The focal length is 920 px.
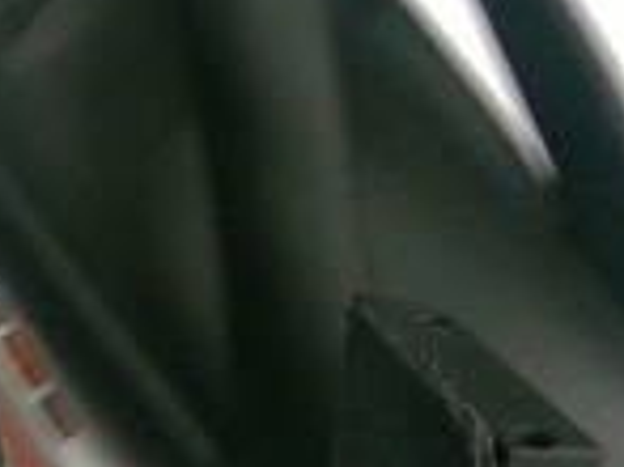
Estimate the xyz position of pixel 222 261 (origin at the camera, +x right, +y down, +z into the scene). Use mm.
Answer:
(-17, 5, 175)

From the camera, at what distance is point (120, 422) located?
162 mm

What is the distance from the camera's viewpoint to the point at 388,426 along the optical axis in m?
0.10

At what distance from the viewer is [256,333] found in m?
0.17

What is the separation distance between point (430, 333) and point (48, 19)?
0.12m

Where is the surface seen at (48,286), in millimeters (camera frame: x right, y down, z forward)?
(-47, 9, 162)

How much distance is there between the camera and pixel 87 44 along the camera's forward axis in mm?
187

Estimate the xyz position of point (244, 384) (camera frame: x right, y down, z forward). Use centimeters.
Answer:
(-1.2, 2.7, 16.8)

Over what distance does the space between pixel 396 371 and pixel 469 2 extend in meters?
0.15

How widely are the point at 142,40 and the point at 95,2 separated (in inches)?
0.51

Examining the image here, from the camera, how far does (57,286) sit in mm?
162

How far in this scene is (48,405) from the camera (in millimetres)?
166

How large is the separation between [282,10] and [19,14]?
5.3cm

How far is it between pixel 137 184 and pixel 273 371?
0.146ft

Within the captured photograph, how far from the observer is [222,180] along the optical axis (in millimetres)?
179

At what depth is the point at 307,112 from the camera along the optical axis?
18.4 cm

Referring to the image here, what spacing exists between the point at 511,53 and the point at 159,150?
9.1 cm

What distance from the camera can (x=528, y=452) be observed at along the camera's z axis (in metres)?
0.08
